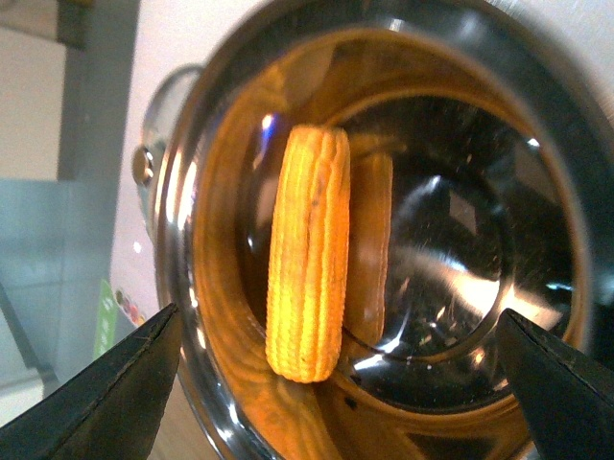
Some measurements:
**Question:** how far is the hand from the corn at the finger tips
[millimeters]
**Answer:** roughly 117mm

